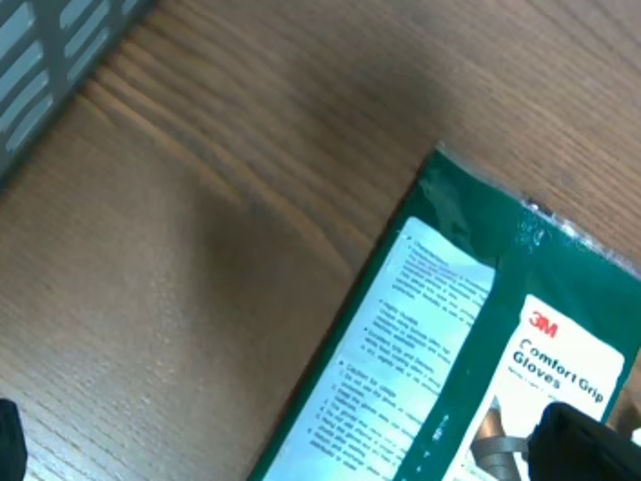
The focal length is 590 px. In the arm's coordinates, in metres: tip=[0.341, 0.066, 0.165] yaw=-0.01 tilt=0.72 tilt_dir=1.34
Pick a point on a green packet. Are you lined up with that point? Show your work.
Green packet: pixel (494, 318)
Where the gripper would land if lowered straight down: (194, 396)
Error right in the picture: about 0.140 m
Error up in the picture: about 0.037 m
Picture right, in the arm's axes = (cos(yaw), sin(yaw)) = (cos(-0.01), sin(-0.01)) = (1.000, -0.010)
Picture up, in the arm's axes = (-sin(yaw), cos(yaw)) = (0.010, 1.000)
Move = error right * picture right + error up * picture up = 0.140 * (1.000, -0.010) + 0.037 * (0.010, 1.000) = (0.140, 0.036) m
Goal = tip + move = (0.341, 0.066) + (0.140, 0.036) = (0.481, 0.102) m
Distance to move = sqrt(0.140^2 + 0.036^2) = 0.145 m
Lined up (within 0.02 m)? 0.145 >= 0.02, so no
